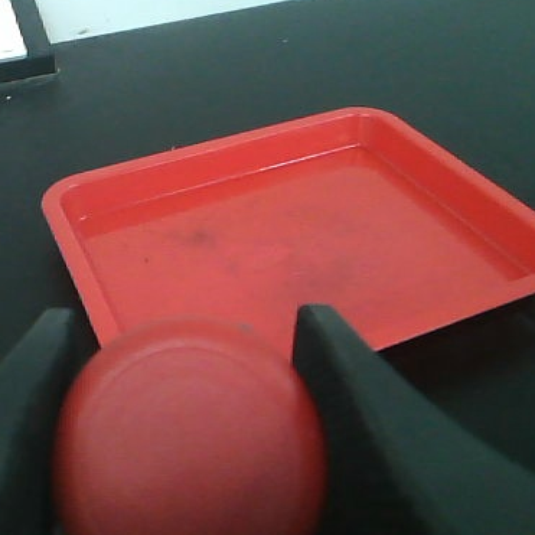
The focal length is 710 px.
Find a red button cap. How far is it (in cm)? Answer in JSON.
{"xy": [188, 440], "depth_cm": 9.0}
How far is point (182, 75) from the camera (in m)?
0.822
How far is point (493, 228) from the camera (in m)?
0.545
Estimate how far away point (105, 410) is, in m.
0.094
